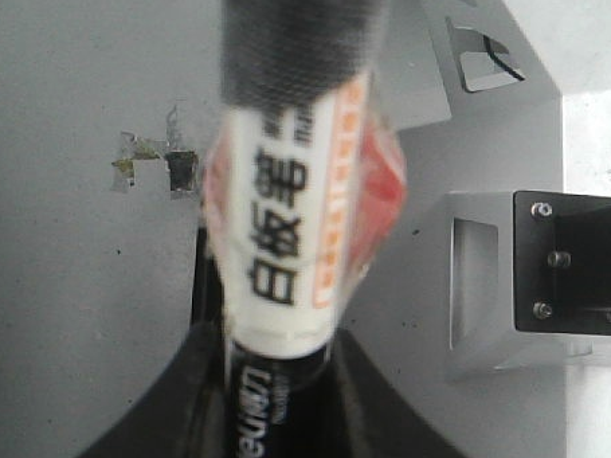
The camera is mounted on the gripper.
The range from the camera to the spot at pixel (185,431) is 7.9 centimetres.
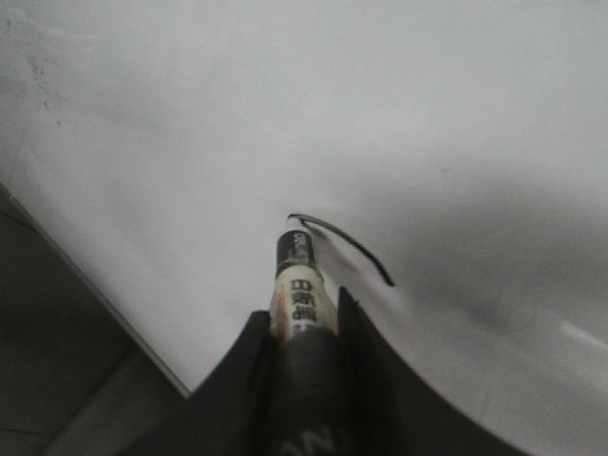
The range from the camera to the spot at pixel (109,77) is 27.6 centimetres.
